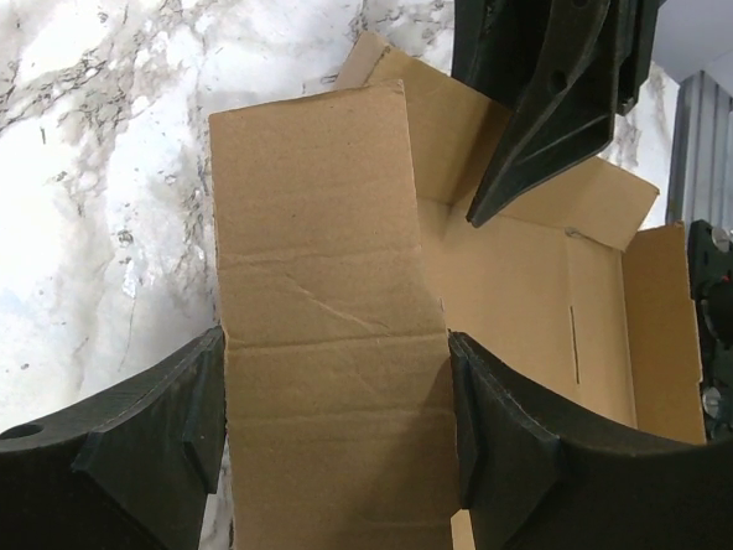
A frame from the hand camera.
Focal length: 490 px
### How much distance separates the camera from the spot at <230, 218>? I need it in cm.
13 cm

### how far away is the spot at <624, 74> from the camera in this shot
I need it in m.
0.22 m

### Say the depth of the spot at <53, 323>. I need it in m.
0.23 m

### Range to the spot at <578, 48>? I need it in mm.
184 mm

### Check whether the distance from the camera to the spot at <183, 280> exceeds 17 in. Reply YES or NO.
NO

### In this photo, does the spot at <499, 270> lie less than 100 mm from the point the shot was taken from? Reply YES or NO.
NO

